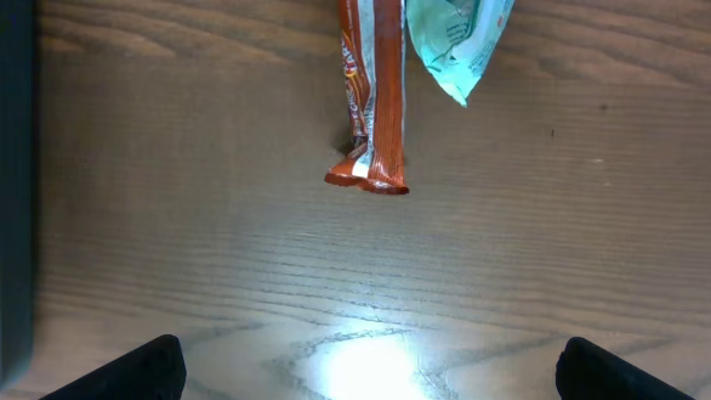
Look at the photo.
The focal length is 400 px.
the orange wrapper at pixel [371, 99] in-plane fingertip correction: 0 cm to the right / 3 cm up
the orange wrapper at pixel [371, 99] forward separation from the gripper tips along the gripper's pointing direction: 16 cm
